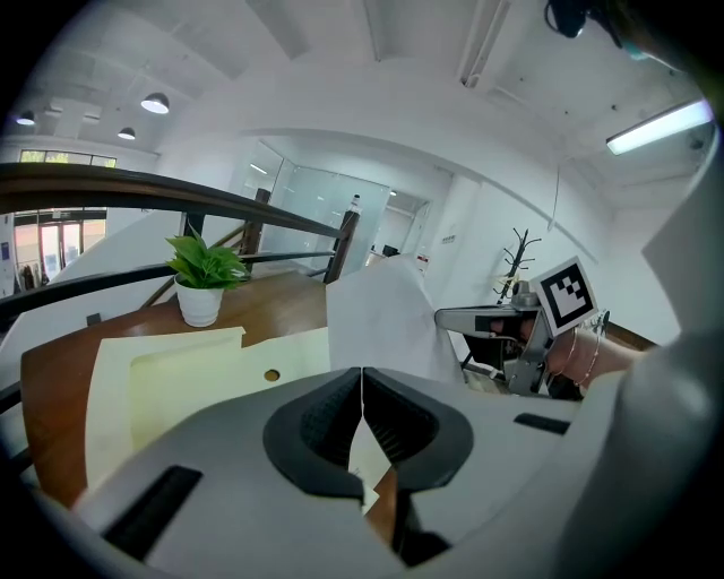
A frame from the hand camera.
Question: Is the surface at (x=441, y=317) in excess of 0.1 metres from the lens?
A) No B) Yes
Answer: B

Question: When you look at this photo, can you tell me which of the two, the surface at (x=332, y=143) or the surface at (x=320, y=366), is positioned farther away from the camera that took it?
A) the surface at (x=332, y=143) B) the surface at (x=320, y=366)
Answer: A

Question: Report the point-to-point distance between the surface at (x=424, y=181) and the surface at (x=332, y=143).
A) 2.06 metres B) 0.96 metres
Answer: A

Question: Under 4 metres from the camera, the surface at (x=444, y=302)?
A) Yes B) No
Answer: A

